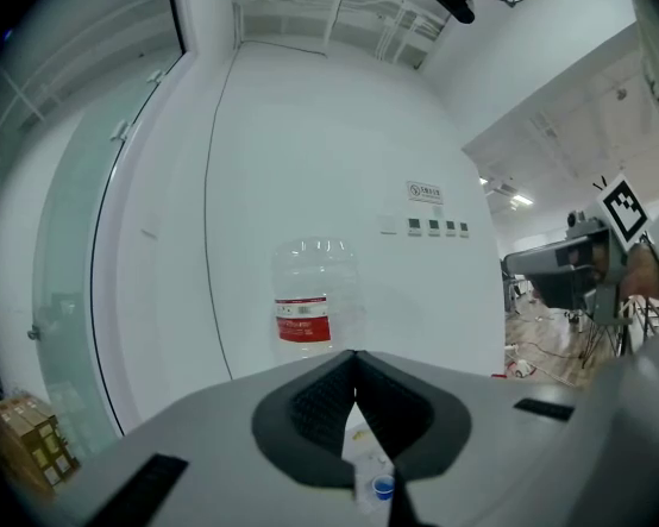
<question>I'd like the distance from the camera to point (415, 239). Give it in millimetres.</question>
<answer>832 mm</answer>
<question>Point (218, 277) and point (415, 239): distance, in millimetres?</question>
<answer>889 mm</answer>
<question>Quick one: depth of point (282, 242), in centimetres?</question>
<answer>69.7 cm</answer>
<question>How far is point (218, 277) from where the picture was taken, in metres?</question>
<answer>0.625 m</answer>
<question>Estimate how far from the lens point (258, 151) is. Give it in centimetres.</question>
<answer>72.3 cm</answer>
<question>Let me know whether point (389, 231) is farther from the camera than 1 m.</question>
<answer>nope</answer>
